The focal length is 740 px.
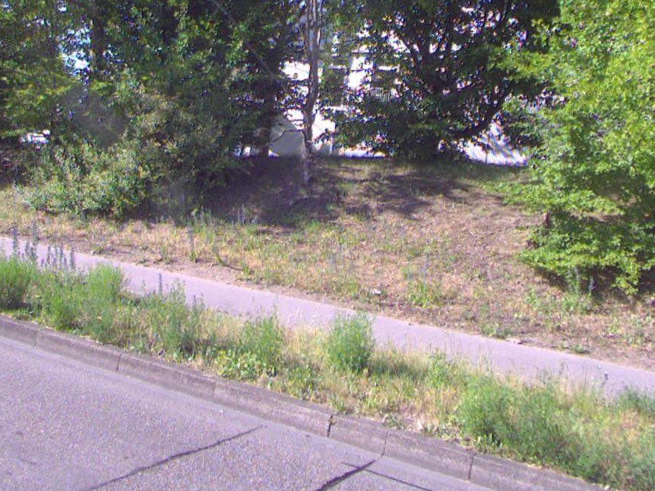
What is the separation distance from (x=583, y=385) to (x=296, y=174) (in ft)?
31.1

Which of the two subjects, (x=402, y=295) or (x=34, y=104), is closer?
(x=402, y=295)

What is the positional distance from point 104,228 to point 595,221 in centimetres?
826

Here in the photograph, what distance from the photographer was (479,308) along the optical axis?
32.4 feet

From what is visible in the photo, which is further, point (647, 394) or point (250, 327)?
point (250, 327)

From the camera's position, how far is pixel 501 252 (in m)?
11.3

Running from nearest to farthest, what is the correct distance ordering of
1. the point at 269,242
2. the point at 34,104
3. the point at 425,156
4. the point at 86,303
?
the point at 86,303 < the point at 269,242 < the point at 34,104 < the point at 425,156

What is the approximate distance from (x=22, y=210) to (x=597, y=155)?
10645 millimetres

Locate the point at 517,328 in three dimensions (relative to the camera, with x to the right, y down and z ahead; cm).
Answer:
(226, 96, 922)

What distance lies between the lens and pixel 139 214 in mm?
13774

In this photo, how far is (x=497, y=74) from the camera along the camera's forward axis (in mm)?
13998

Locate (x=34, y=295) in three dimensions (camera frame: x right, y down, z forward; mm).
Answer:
(-2770, 454, 6773)

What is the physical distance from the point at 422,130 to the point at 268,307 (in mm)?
6789

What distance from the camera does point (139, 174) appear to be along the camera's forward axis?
1353 centimetres

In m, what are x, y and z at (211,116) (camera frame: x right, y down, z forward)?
(-2.32, -2.48, 14.52)

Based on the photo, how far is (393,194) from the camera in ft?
45.5

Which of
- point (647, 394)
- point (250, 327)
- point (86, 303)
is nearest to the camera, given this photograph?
point (647, 394)

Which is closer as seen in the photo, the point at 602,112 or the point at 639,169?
the point at 639,169

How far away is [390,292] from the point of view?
405 inches

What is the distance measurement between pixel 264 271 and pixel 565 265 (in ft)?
13.7

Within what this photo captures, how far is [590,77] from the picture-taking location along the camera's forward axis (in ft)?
34.2

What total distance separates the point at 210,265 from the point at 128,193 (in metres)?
3.17

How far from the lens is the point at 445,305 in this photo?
9.95m
